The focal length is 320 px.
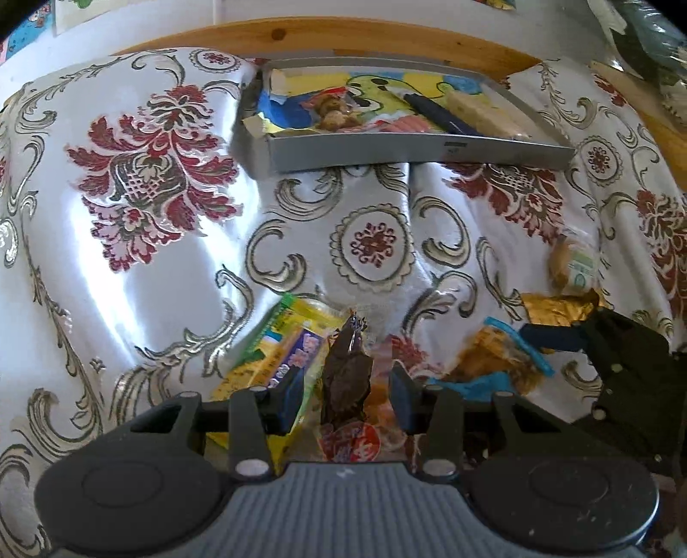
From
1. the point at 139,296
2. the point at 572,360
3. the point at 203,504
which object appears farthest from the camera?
the point at 572,360

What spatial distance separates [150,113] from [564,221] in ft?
1.346

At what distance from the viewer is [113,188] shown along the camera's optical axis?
18.1cm

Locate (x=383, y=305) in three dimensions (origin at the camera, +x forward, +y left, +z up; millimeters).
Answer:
(208, -24, -5)

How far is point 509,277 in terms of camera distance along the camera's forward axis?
0.250m

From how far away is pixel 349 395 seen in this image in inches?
5.64

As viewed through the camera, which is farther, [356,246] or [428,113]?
[428,113]

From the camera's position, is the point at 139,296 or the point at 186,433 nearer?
the point at 186,433

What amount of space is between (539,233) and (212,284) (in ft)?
0.933

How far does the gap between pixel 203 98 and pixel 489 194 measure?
11.38 inches

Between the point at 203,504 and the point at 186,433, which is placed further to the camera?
the point at 186,433

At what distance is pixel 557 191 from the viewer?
0.923ft

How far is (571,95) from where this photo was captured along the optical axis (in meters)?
0.313

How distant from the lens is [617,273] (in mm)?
255

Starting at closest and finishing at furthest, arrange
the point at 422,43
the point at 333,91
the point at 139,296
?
the point at 139,296, the point at 333,91, the point at 422,43

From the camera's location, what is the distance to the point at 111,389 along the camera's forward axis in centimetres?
12.4

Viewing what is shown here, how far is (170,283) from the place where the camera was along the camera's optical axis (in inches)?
7.23

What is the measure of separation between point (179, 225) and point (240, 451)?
0.187 metres

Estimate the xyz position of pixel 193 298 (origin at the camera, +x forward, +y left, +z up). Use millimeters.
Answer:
(186, 98, 0)

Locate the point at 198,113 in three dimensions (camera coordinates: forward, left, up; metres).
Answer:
(0.231, 0.136, 0.169)

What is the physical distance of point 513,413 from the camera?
83mm

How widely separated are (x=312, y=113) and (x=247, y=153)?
9.1 cm

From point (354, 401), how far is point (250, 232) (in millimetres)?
161
